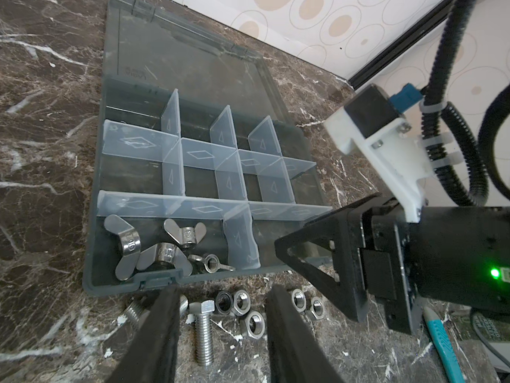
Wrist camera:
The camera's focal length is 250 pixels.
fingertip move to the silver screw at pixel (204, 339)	left: 1.6 centimetres / down: 15.3 centimetres / forward: 7.5 centimetres
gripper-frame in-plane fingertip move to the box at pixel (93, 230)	left: 9.7 centimetres / down: 4.5 centimetres
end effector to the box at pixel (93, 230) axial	8.9 centimetres
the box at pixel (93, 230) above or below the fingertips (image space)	above
